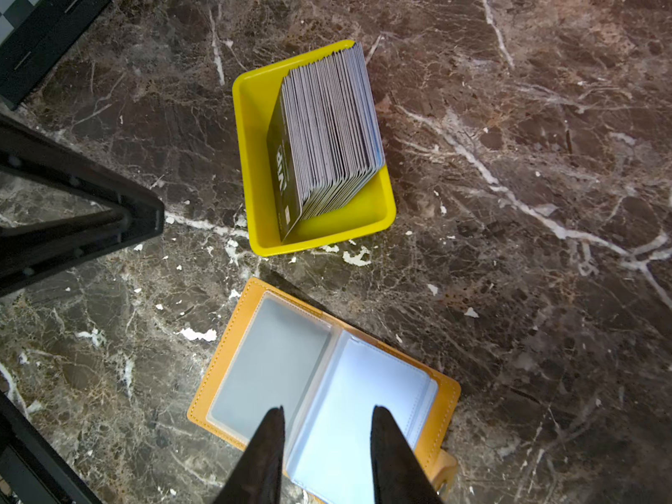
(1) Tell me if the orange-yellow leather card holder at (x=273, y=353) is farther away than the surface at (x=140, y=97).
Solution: No
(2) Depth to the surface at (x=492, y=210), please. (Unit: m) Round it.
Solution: 0.21 metres
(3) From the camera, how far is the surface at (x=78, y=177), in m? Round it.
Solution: 0.10 metres
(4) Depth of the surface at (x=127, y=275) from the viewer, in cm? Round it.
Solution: 24 centimetres
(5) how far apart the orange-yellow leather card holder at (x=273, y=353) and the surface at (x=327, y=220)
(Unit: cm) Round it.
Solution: 10 centimetres
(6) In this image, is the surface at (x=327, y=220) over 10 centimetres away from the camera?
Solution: Yes
